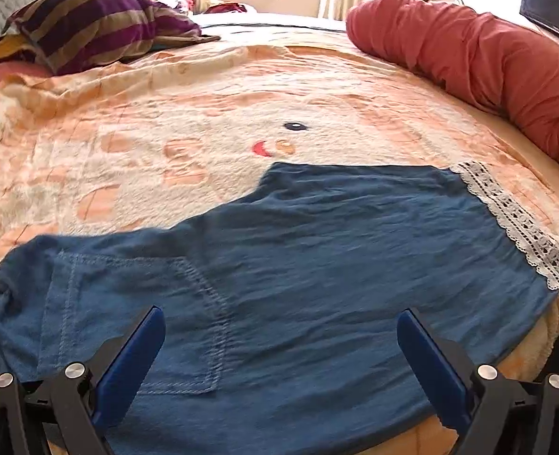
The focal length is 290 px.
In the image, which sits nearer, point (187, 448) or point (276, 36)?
point (187, 448)

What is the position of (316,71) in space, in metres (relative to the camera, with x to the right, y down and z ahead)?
(0.083, -0.352, 0.586)

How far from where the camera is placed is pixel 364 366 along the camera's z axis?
0.505ft

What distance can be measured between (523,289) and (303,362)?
0.22 metres

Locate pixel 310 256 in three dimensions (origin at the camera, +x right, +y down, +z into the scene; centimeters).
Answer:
(2.2, 2.0, 20.6)

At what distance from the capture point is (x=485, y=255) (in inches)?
8.73

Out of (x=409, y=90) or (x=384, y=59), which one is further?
(x=384, y=59)

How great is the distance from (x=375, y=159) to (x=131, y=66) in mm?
494

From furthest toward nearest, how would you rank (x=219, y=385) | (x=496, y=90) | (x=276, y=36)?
(x=276, y=36), (x=496, y=90), (x=219, y=385)

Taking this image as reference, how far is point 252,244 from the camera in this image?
0.21 m

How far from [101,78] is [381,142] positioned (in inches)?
19.96

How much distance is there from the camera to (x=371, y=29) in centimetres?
73.0

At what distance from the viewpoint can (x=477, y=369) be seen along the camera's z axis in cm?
6.2

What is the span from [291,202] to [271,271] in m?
0.07

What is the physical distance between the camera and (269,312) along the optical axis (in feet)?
0.58

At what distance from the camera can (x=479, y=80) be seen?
21.96 inches

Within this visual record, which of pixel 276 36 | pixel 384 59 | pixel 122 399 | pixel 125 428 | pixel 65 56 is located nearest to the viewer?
pixel 122 399

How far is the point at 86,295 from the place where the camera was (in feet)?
0.47

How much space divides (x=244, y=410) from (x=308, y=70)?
25.36 inches

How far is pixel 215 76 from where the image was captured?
0.51 meters

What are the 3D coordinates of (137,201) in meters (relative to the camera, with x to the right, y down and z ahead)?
(-0.137, -0.026, 0.256)

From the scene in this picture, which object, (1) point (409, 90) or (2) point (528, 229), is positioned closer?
(2) point (528, 229)

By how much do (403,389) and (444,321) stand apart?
6.1 cm
